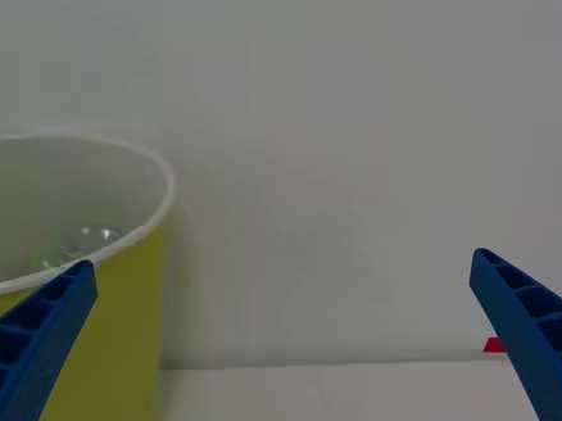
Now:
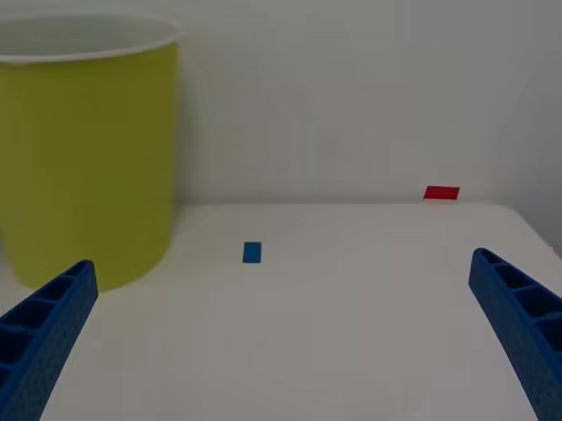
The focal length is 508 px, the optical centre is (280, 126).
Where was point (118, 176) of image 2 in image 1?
out of view
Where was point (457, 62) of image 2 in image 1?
[535, 192]
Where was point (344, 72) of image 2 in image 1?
[388, 208]
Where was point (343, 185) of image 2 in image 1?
[381, 341]
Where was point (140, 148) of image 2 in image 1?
[109, 378]
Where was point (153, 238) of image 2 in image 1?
out of view
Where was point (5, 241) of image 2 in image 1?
out of view
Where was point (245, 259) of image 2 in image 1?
out of view
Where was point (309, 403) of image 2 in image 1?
out of view
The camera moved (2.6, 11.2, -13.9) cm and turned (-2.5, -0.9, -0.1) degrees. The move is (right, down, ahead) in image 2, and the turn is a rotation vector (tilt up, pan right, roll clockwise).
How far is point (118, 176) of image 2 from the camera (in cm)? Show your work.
In image 1: out of view, so can't triangulate
Depth ≈ 42.3 cm
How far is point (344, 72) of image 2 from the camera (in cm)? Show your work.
In image 1: (388, 208)
Lens distortion: small
With the camera's turn undone = (388, 208) rotated by (2.5, 0.9, 0.1) degrees = (396, 186)
Parallax in y = 186 − 72 = 114 px
Pixels from centre = 186 − 126 = 60 px
Depth = (focal length × move down − pixels from centre × move ahead) / parallax = (508 × 11.2 − 60 × (-13.9)) / 114 = (5689.6 − (-834)) / 114 = 6523.6 / 114 = 57.2 cm
